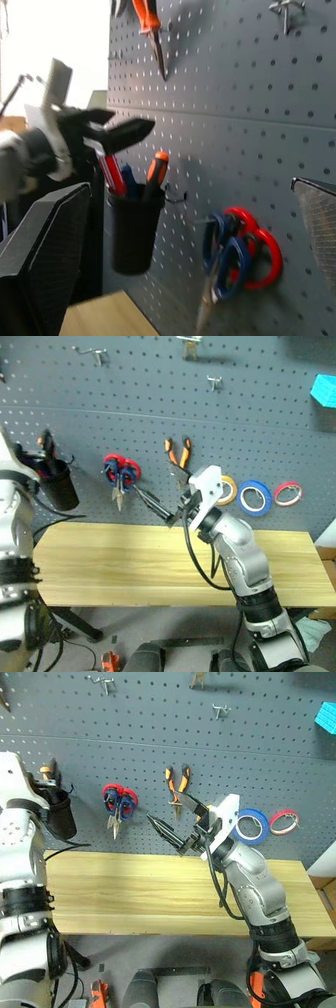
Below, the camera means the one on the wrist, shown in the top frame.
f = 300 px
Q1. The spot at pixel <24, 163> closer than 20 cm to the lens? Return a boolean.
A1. false

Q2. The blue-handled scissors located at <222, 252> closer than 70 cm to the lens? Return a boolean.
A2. true

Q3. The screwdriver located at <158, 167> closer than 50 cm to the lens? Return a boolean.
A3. true

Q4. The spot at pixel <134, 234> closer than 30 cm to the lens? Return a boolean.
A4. false

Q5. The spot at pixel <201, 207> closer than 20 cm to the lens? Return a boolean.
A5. false

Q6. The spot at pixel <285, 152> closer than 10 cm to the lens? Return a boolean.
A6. false

